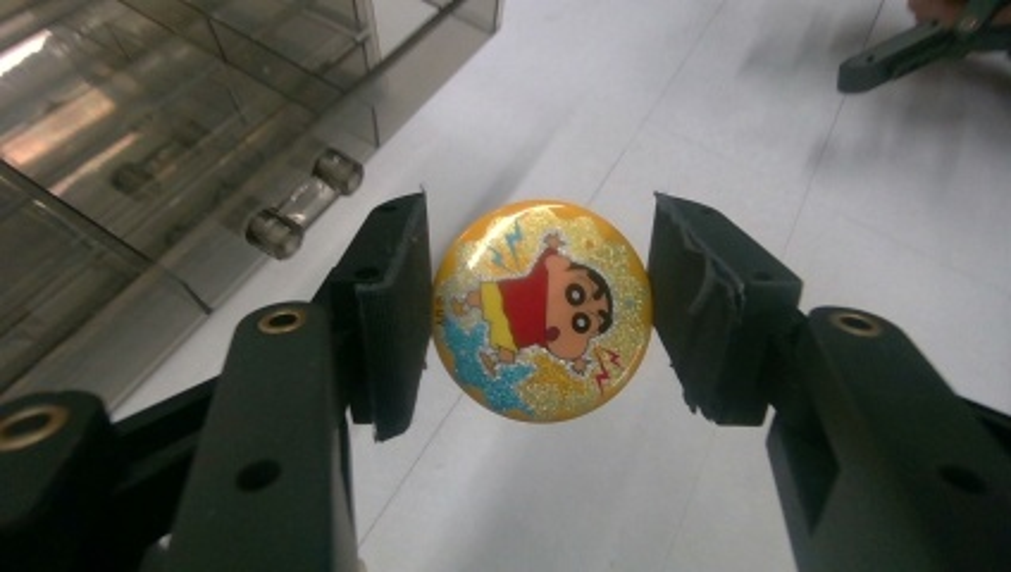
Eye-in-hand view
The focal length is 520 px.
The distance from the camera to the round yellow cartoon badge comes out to 0.090 m.
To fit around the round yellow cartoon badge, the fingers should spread 0.038 m.
